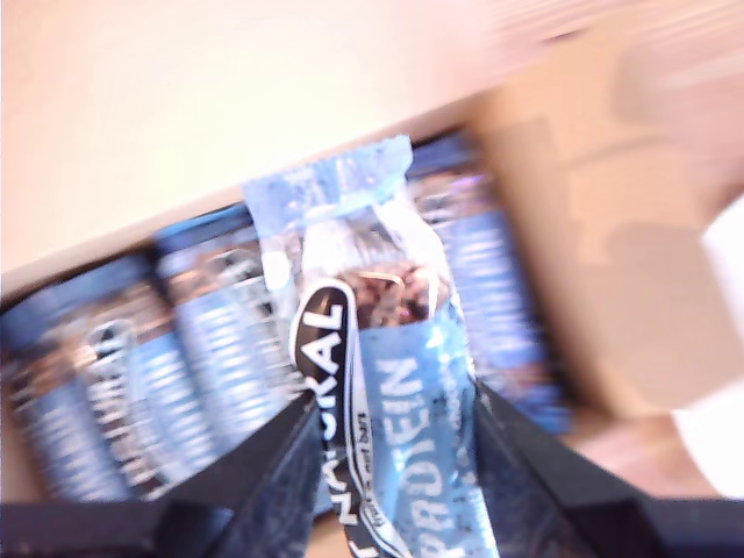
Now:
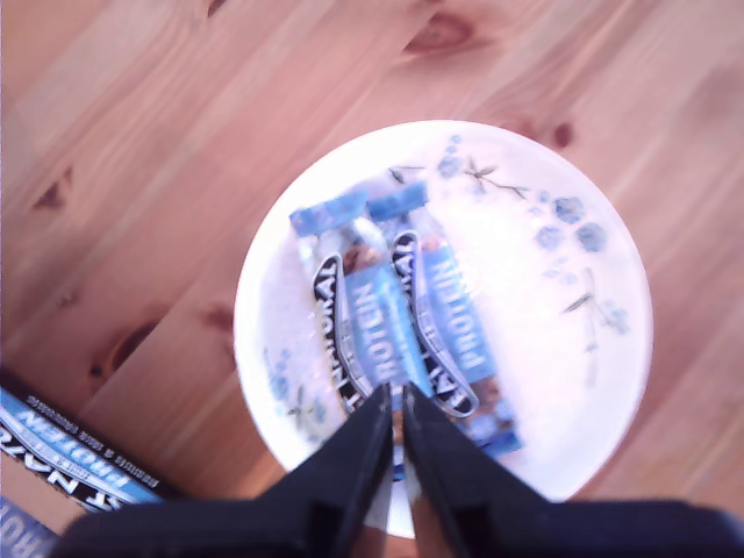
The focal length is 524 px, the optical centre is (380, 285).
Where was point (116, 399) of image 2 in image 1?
hidden
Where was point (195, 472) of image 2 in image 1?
hidden
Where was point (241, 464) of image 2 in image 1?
hidden
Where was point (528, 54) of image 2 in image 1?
out of view
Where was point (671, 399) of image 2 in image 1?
out of view
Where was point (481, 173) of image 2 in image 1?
out of view
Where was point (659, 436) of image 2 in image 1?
out of view
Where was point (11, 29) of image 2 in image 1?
out of view
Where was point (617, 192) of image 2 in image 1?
out of view
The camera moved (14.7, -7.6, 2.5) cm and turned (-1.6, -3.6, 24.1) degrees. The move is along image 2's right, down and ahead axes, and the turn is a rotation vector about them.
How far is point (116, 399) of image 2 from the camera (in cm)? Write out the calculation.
In image 1: hidden, so can't triangulate
Depth: about 27.6 cm
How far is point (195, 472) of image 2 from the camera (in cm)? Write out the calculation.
In image 1: hidden, so can't triangulate
Depth: about 27.3 cm
